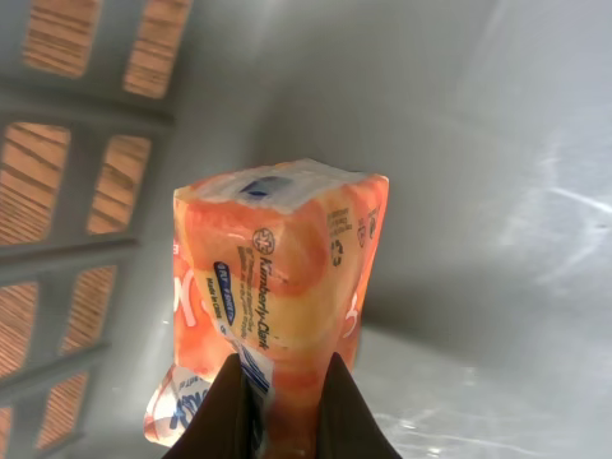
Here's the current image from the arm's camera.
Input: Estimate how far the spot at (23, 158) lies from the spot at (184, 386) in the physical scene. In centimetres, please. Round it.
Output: 6 cm.
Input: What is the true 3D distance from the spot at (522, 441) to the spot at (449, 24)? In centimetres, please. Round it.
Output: 10 cm.
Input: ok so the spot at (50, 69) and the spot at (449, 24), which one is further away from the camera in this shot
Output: The spot at (449, 24).
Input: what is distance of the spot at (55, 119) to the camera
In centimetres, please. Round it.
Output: 8 cm.
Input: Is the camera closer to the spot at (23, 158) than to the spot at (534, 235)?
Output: Yep.
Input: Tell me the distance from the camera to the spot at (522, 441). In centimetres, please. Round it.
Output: 11 cm.
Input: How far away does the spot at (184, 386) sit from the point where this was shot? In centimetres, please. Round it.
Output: 10 cm.
